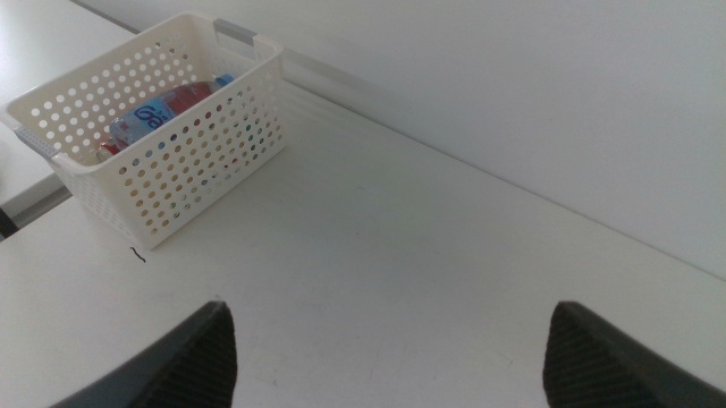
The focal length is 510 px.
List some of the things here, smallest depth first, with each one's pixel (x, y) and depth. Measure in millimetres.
white plastic basket: [148, 192]; 534 mm
plastic bottle: [145, 118]; 585 mm

